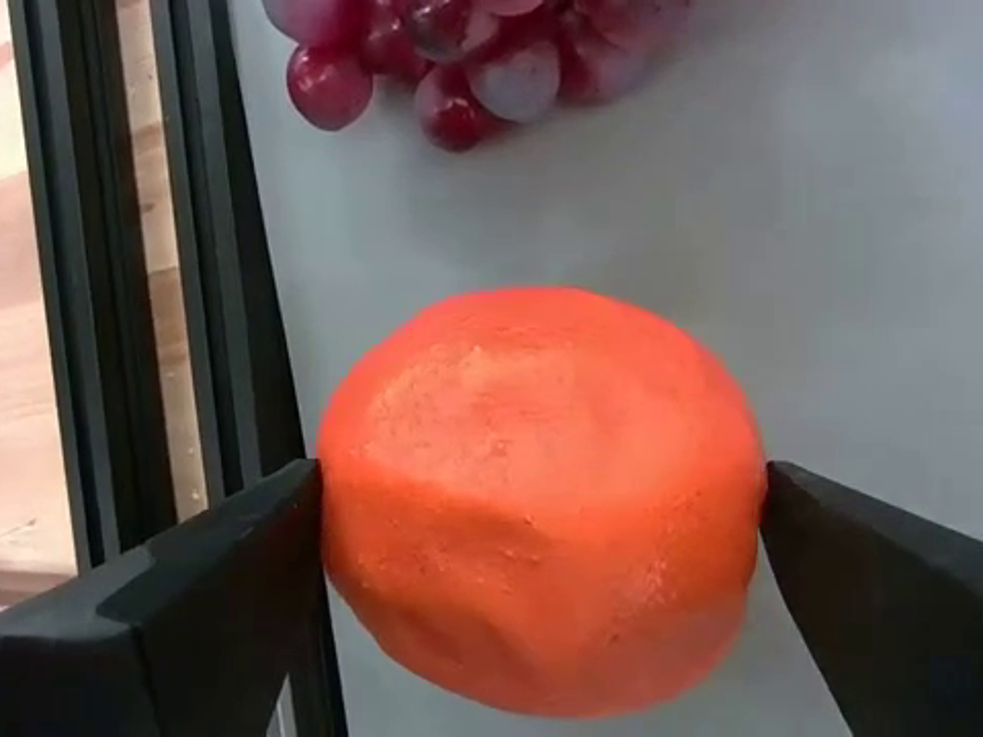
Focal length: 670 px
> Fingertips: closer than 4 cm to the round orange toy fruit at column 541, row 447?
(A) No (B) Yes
B
